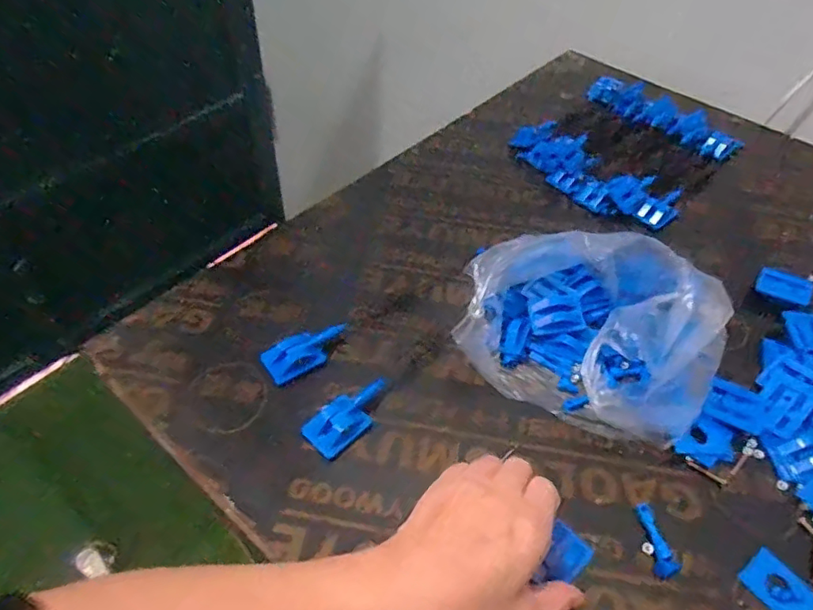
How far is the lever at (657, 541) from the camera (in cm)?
37.5
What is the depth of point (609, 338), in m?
0.411
